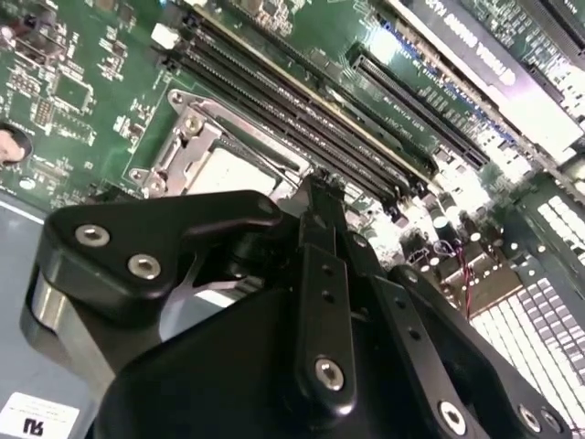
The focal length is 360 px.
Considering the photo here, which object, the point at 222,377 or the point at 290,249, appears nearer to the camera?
the point at 222,377

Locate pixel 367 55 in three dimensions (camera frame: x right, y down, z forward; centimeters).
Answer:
(3.4, -7.3, 16.2)

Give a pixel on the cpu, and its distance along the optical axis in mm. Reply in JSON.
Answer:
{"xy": [224, 168], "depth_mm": 196}

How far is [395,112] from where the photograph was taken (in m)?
0.18

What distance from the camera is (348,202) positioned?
217 millimetres

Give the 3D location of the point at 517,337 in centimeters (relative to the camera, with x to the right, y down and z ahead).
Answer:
(12.3, 6.5, 19.5)

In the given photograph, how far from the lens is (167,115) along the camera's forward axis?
0.19m

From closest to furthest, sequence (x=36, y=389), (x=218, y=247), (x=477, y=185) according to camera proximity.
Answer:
(x=218, y=247), (x=36, y=389), (x=477, y=185)

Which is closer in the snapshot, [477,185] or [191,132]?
[191,132]

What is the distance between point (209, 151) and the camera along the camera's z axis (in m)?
0.19

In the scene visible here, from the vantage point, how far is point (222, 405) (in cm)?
5.8

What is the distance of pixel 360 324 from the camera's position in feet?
0.30

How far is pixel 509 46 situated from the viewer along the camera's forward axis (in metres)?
0.16

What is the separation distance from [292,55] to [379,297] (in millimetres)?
123

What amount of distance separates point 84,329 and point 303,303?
0.04 m

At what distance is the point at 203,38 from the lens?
0.16 metres

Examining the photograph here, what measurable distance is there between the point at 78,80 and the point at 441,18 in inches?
6.62

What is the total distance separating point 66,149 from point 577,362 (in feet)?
0.93
